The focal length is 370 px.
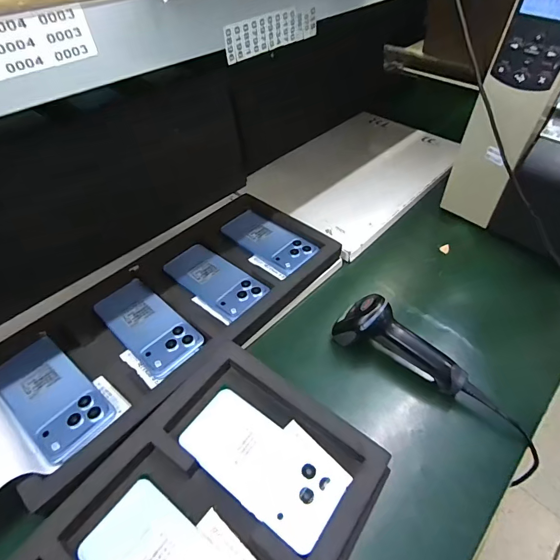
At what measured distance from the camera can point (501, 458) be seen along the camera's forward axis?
1.347 feet

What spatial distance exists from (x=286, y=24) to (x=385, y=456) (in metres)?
0.42

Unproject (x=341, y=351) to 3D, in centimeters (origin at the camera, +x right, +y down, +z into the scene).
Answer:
(8.6, 9.9, 51.5)

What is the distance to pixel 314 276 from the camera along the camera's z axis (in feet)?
1.77

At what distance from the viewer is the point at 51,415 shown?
0.40 m

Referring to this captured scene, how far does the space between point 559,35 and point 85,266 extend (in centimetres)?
76.4

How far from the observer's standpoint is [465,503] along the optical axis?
38.5 centimetres

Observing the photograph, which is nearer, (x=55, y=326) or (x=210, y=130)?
(x=55, y=326)

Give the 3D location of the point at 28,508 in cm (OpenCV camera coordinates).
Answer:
(-22.5, 20.5, 34.1)

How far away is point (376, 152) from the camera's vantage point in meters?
0.84

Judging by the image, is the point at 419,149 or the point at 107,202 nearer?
the point at 107,202

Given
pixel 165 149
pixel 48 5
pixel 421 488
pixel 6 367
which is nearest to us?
pixel 48 5

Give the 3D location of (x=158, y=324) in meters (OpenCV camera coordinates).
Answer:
(-0.155, 0.056, 0.480)

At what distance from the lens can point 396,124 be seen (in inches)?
34.51

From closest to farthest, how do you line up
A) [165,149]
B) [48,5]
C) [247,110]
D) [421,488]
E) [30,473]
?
[48,5] → [30,473] → [421,488] → [247,110] → [165,149]

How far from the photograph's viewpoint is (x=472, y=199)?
62.6 cm

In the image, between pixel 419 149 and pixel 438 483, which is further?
pixel 419 149

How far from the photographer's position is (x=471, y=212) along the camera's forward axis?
63.7 centimetres

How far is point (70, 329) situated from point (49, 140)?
351 millimetres

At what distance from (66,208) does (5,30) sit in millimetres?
485

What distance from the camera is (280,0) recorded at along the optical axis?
33.3 centimetres

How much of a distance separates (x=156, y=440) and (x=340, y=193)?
512mm

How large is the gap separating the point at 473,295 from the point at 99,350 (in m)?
0.55
